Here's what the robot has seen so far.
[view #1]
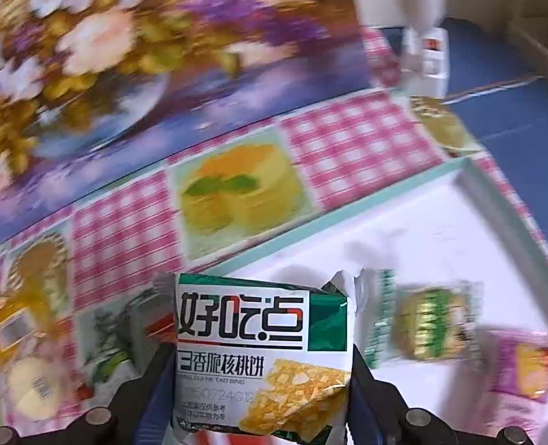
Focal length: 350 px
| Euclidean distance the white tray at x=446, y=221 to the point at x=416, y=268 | 5 cm |
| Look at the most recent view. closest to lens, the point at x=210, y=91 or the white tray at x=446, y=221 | The white tray at x=446, y=221 |
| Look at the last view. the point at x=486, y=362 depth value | 18 cm |
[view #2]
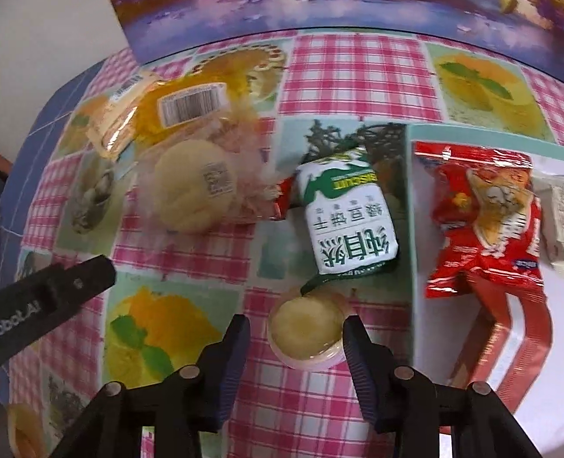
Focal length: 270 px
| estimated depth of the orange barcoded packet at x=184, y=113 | 16 cm |
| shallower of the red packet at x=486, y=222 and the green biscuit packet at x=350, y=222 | The red packet |
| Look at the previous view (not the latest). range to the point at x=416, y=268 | 24 cm |
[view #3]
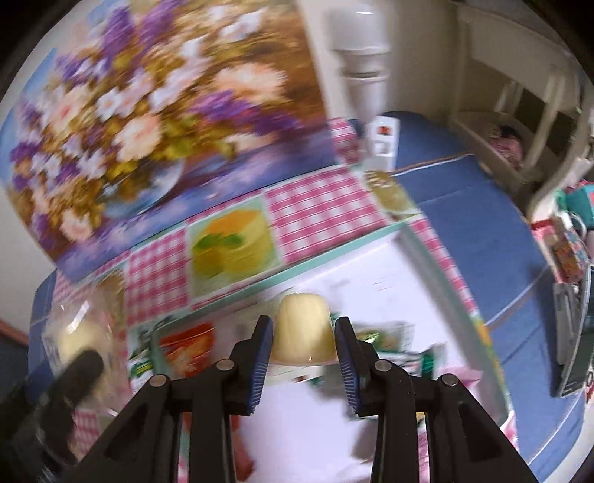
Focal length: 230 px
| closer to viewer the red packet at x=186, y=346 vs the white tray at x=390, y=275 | The red packet |
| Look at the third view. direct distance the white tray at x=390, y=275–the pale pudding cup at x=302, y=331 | 14 cm |
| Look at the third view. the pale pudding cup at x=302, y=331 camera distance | 11 cm |
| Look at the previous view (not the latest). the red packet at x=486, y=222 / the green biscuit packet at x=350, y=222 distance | 6 cm |
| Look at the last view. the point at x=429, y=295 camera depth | 20 cm |
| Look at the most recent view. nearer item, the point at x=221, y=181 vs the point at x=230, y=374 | The point at x=230, y=374 |
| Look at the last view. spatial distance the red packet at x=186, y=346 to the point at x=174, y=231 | 19 cm |
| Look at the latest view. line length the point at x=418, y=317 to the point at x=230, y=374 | 18 cm |
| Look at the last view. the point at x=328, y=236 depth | 25 cm |
